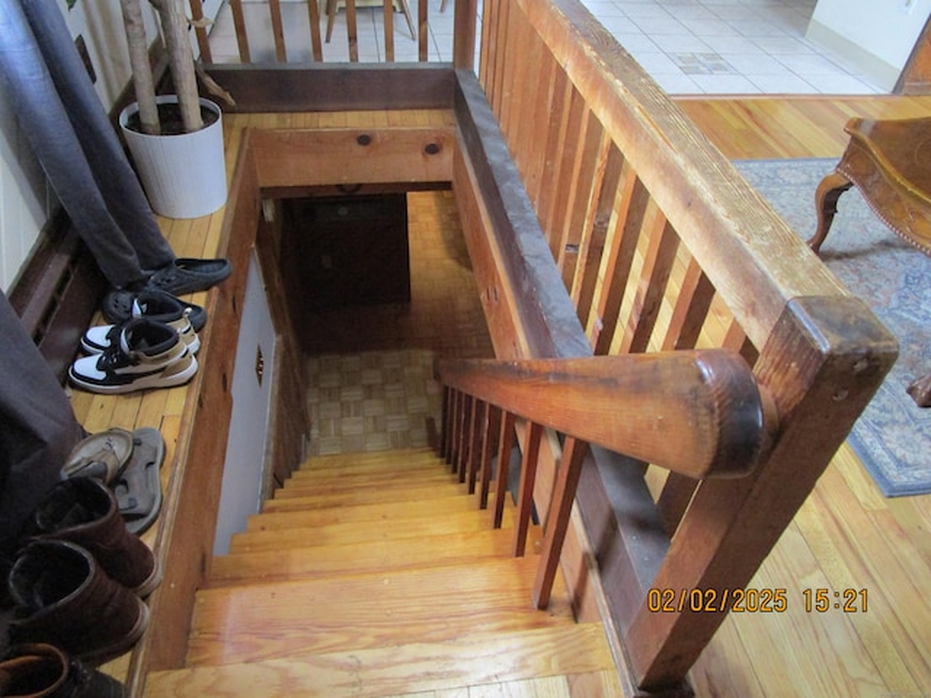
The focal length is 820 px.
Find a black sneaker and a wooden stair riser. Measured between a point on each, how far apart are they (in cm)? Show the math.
Black sneaker: pixel (137, 361), depth: about 192.4 cm
Wooden stair riser: pixel (368, 610), depth: about 179.1 cm
Difference in the image plane: about 78.0 cm
Depth difference = 192.4 - 179.1 = 13.3 cm
Total distance = sqrt(difference in the image plane^2 + depth difference^2) = sqrt(78.0^2 + 13.3^2) = 79.1 cm
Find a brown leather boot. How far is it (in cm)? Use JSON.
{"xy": [72, 604], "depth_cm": 137.7}
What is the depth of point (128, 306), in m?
2.145
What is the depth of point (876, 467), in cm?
216.9
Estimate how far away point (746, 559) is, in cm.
113.6
